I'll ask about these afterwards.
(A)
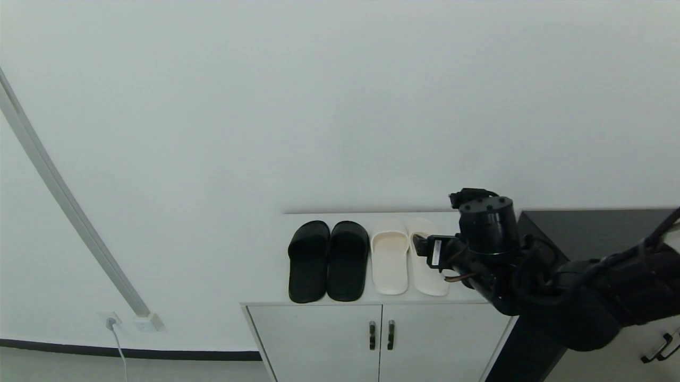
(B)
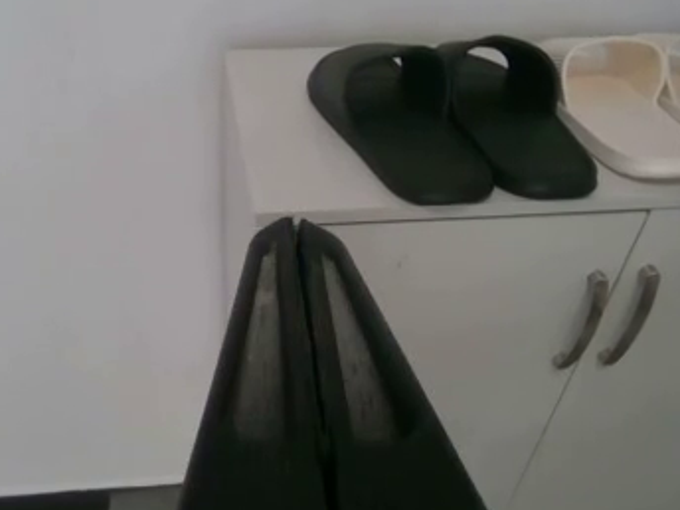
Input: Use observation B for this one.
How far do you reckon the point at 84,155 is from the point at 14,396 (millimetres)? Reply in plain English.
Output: Around 339 millimetres.
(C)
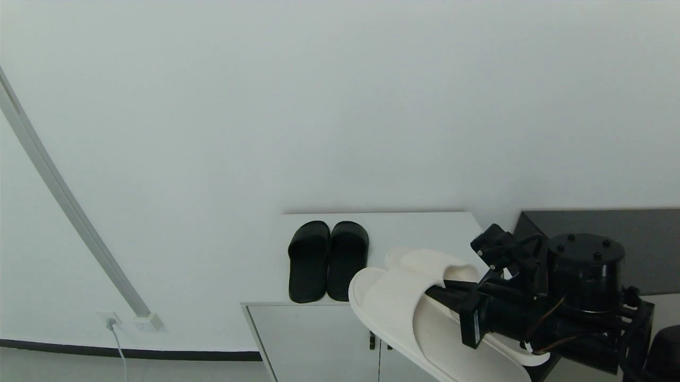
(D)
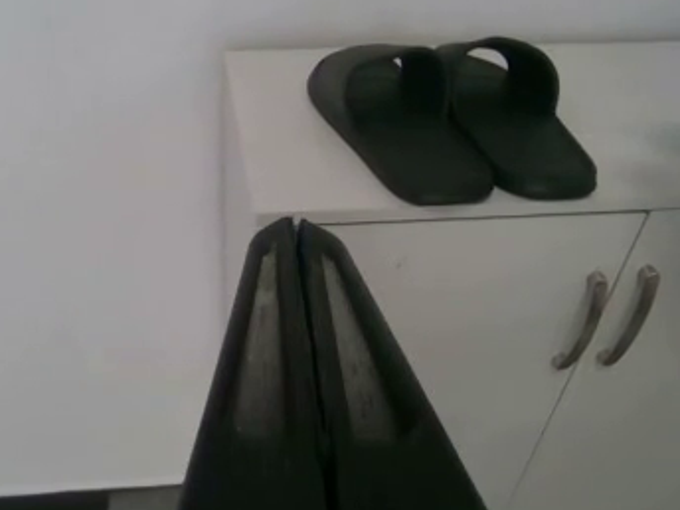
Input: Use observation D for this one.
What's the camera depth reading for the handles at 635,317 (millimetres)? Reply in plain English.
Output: The depth is 443 millimetres.
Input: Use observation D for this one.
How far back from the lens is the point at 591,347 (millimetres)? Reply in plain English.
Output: 468 millimetres from the camera.
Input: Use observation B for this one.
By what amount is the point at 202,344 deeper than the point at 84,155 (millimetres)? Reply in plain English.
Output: 165 millimetres more distance.
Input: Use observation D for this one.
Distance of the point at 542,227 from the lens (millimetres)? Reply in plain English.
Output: The camera is 384 millimetres from the point at 542,227.
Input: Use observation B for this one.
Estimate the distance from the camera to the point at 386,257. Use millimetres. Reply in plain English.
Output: Close to 367 millimetres.
